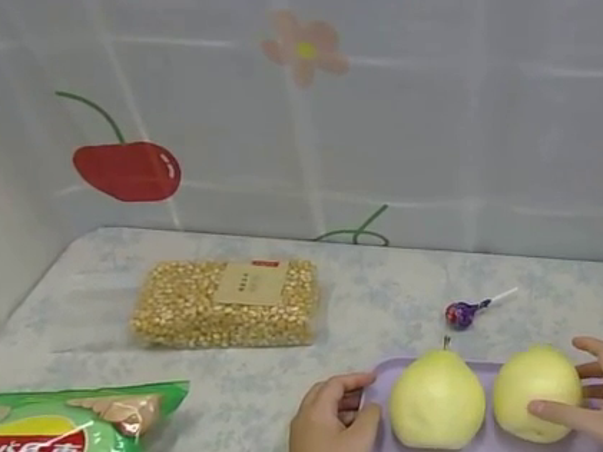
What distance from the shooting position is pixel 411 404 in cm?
49.2

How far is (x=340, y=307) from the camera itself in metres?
0.673

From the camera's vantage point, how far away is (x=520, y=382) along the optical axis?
1.620 feet

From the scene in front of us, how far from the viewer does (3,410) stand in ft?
1.802

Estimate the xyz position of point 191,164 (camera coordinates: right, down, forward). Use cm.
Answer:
(-10.3, -6.4, 73.0)

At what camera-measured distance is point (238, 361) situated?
0.634m

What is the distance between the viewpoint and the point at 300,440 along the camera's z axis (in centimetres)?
50.2

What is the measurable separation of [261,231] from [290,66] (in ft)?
0.705

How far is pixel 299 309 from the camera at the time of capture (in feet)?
2.050

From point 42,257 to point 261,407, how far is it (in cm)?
30.5

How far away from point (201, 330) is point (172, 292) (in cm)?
4.7

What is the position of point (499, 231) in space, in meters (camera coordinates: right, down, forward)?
(0.202, 0.005, 0.689)

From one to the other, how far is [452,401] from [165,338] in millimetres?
278

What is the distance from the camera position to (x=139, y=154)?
2.432 feet

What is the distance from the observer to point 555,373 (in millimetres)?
492

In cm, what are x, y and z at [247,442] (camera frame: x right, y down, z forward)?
(-4.4, 19.5, 56.2)
